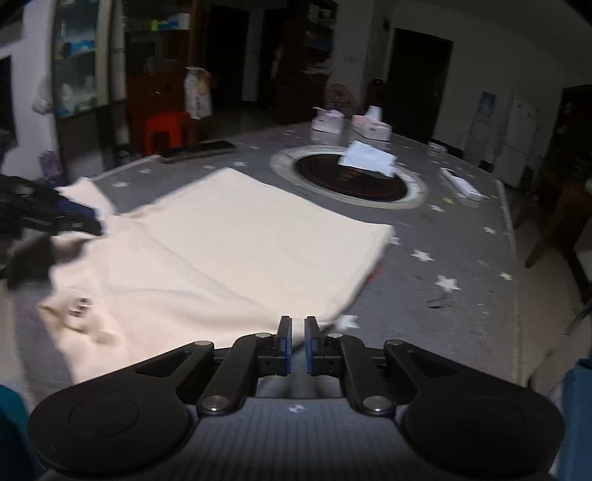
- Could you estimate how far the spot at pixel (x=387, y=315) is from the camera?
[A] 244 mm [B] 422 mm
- [A]
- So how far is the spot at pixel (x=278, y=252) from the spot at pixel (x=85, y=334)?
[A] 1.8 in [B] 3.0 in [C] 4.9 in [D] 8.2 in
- [D]
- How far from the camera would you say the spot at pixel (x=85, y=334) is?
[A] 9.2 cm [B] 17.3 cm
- [B]
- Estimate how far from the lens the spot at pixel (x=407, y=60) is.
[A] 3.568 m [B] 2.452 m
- [A]
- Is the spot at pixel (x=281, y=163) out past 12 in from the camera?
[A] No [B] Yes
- [B]
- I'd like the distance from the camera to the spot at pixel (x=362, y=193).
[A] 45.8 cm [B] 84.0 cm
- [A]
